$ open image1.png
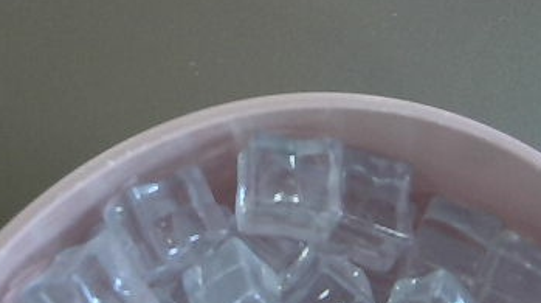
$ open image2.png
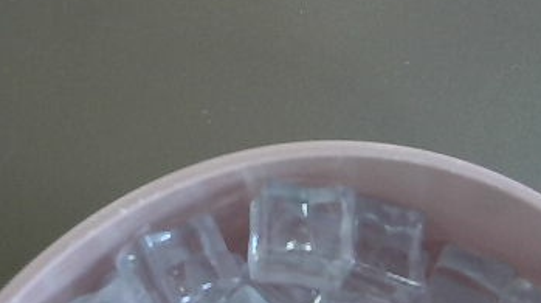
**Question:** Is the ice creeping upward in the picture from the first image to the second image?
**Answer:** no

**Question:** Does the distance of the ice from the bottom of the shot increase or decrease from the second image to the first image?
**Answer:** increase

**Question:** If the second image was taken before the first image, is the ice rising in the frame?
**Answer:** yes

